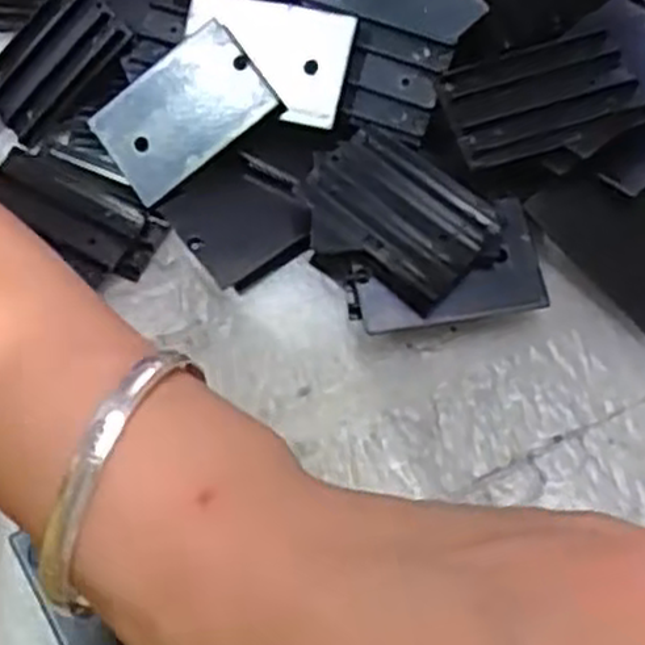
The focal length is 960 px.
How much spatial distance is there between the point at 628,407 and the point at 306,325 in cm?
9.8

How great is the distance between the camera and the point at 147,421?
0.610 ft

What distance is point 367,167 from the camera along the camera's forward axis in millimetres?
299

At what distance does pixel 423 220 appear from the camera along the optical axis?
29.6 cm

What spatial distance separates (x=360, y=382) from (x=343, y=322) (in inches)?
0.77

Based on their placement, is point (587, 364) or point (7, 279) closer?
point (7, 279)

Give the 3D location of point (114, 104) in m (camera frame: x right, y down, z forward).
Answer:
(-0.068, -0.072, 0.307)

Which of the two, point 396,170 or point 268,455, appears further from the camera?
point 396,170

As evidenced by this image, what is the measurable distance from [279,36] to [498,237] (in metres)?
0.093

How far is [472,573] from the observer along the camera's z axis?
6.24 inches

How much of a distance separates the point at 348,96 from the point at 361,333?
75mm

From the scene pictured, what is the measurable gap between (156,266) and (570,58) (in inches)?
5.72

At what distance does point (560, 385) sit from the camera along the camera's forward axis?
297mm

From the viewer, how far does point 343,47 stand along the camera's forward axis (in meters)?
0.298

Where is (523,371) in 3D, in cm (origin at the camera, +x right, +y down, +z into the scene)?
(6.0, 1.4, 29.7)

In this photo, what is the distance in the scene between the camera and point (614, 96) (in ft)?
0.951

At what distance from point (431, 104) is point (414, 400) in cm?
9.3

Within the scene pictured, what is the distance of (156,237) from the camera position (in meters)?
0.309

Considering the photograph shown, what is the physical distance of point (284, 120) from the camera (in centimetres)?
30.1

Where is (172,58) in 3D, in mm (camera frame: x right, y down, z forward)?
(-48, -85, 301)

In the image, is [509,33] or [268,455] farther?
[509,33]
